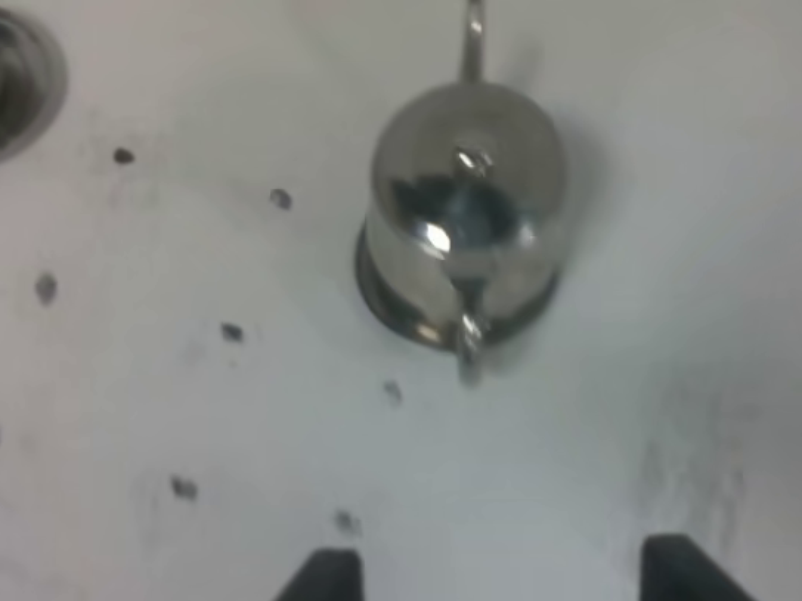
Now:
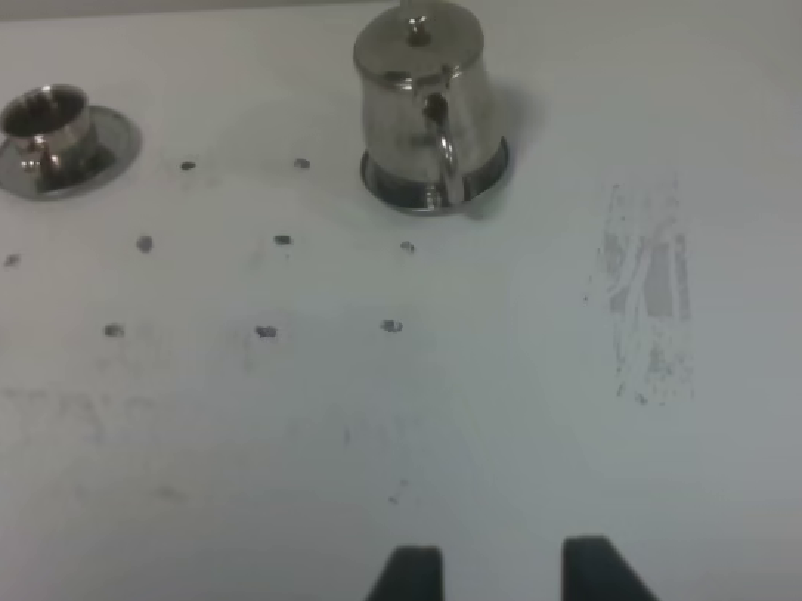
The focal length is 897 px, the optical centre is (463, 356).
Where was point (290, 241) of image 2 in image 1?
[242, 338]
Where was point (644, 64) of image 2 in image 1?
[772, 145]
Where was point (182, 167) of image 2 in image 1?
[116, 157]
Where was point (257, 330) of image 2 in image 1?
[173, 481]
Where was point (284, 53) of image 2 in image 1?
out of view
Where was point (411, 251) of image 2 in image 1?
[396, 400]
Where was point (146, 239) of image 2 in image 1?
[49, 281]
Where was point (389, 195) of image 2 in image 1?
[383, 320]
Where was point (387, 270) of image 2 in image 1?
[360, 426]
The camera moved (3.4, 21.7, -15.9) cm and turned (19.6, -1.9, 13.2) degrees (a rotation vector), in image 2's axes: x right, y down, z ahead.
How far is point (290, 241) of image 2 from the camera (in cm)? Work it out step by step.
Same point in image 1: (242, 338)
Lens distortion: small
Without the rotation = (242, 338) rotated by (-19.6, 1.9, -13.2) degrees = (299, 703)
Parallax in y = 703 − 241 = 462 px
Pixels from centre = 703 − 356 = 347 px
Depth = (focal length × move down − pixels from centre × move ahead) / parallax = (897 × 21.7 − 347 × (-15.9)) / 462 = (19464.9 − (-5517.3)) / 462 = 24982.2 / 462 = 54.1 cm
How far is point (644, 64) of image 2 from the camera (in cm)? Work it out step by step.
Same point in image 1: (772, 145)
Lens distortion: small
Without the rotation = (772, 145) rotated by (-19.6, 1.9, -13.2) degrees = (774, 386)
Parallax in y = 386 − 64 = 322 px
Pixels from centre = 386 − 356 = 30 px
Depth = (focal length × move down − pixels from centre × move ahead) / parallax = (897 × 21.7 − 30 × (-15.9)) / 322 = (19464.9 − (-477)) / 322 = 19941.9 / 322 = 61.9 cm
